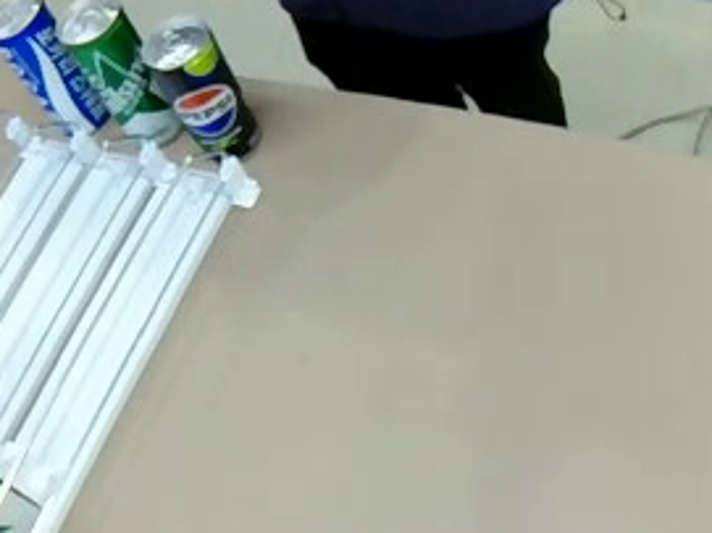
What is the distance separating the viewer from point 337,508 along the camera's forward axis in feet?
1.87

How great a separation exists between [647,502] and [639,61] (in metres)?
1.46

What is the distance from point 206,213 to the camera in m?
0.71

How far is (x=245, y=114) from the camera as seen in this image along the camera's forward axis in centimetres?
71.8

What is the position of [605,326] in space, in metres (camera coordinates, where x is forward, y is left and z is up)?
(0.588, -0.157, -0.036)

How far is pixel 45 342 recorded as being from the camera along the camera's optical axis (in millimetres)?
684

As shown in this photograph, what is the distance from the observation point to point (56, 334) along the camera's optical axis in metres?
0.69

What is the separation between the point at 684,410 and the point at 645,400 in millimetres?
25

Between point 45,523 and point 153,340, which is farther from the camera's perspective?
point 153,340

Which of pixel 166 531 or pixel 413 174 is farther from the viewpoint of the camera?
pixel 413 174

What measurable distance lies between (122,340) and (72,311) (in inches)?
2.14

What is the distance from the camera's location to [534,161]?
2.176ft

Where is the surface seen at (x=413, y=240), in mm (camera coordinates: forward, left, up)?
(656, -40, 18)

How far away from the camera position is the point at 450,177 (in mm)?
674

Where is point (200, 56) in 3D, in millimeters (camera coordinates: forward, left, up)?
(648, 105, 146)

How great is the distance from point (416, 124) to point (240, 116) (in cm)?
13.0

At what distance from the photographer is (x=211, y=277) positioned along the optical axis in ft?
2.24

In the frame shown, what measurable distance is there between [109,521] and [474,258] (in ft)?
0.98

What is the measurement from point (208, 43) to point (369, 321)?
0.22 m

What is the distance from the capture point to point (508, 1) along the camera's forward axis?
3.019ft
